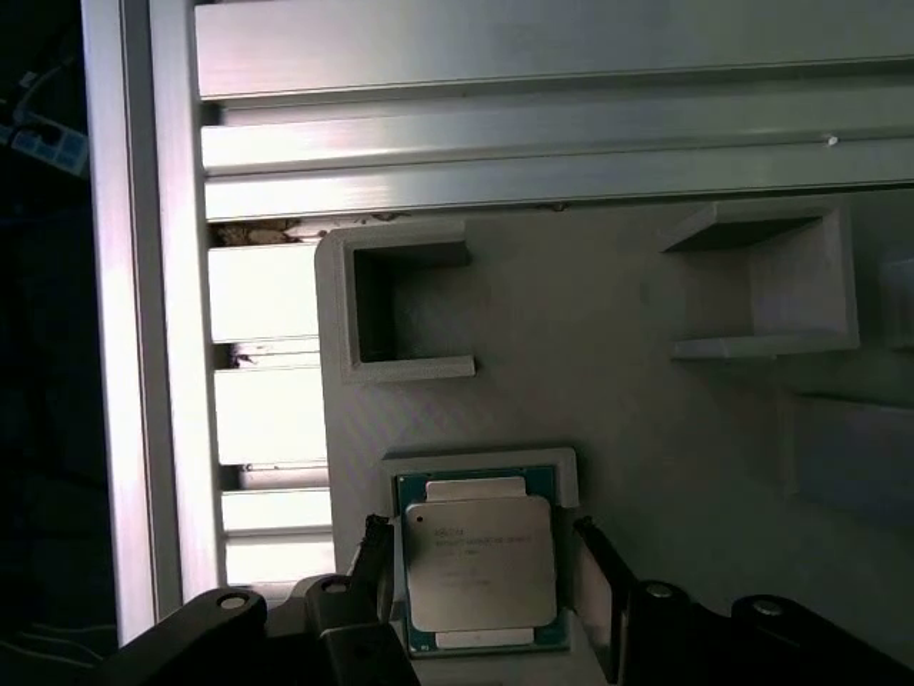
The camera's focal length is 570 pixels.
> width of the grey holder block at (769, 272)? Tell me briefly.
About 47mm.
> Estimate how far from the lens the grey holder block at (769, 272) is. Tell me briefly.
163mm from the camera.
